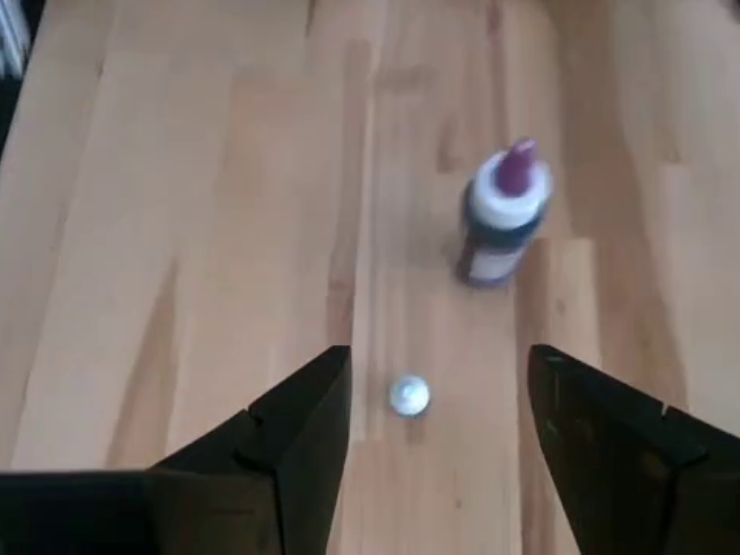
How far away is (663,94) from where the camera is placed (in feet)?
0.967

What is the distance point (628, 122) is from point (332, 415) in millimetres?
286

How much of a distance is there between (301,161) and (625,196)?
18.9cm

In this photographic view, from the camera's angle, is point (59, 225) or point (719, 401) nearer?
point (719, 401)

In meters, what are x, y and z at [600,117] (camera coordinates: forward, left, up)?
(0.293, -0.139, 0.096)

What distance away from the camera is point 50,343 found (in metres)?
0.282

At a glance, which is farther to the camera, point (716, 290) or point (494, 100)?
point (494, 100)

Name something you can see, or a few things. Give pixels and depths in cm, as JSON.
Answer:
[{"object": "small white-capped bottle", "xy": [409, 396], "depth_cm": 22.6}, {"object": "purple-tipped bottle", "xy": [500, 215], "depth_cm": 18.7}]

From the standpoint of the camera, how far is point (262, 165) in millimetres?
302

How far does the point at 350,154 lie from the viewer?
29.9 cm

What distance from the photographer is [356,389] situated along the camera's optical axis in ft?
0.855

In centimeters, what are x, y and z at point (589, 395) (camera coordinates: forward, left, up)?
(7.7, -3.5, -1.9)

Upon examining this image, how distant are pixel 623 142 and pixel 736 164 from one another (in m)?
0.066

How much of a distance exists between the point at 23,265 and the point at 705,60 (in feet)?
1.405

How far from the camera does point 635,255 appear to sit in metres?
0.269

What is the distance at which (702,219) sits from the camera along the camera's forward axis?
27.2 cm

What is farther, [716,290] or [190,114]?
[190,114]

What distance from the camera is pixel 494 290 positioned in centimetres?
26.9
